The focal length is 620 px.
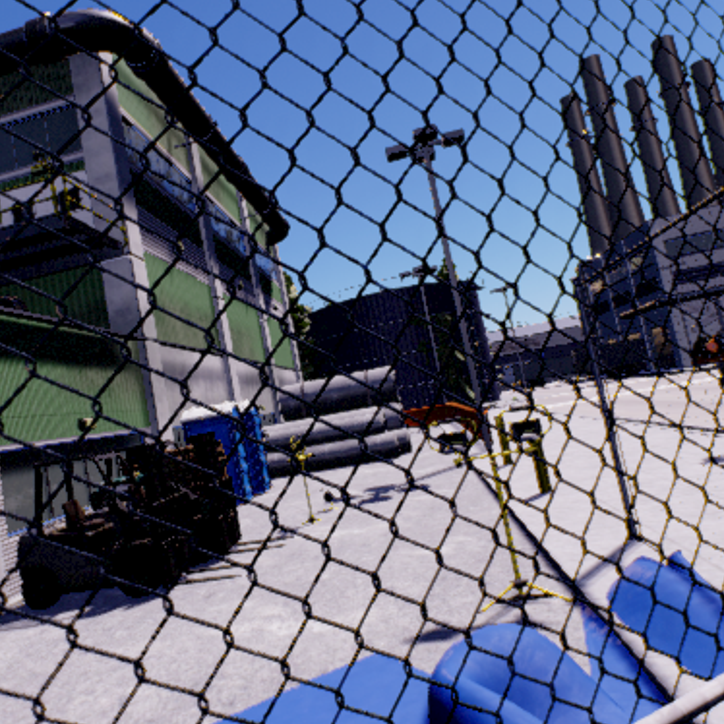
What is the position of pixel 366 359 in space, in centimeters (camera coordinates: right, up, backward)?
(9, 34, -5954)

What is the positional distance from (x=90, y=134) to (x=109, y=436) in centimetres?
913

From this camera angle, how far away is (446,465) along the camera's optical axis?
1871 cm

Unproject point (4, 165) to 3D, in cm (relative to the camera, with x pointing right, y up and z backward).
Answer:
(-1099, 605, -1765)

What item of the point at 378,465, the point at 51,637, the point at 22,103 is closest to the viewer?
the point at 51,637

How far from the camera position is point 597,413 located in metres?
29.8

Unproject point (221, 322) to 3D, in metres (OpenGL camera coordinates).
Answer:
(-5.85, 1.65, -24.79)

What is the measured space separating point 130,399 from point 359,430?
10.3 metres

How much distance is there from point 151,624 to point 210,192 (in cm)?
2344

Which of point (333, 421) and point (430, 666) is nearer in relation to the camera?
point (430, 666)

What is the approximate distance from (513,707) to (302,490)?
50.5ft

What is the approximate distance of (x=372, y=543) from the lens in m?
10.1

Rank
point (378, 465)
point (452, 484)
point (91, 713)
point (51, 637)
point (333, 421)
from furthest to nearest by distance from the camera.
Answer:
point (333, 421)
point (378, 465)
point (452, 484)
point (51, 637)
point (91, 713)

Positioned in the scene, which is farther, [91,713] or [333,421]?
[333,421]

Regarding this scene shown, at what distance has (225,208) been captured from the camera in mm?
30074

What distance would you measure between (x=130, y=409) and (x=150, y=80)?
1053 centimetres

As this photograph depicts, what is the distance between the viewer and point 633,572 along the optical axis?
5.84 metres

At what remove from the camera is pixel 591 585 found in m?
6.28

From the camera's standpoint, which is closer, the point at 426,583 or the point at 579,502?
the point at 426,583

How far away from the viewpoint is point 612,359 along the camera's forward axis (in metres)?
65.1

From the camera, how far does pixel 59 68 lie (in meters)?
17.5

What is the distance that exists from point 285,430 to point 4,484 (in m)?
14.6

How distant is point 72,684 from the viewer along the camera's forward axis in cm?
590
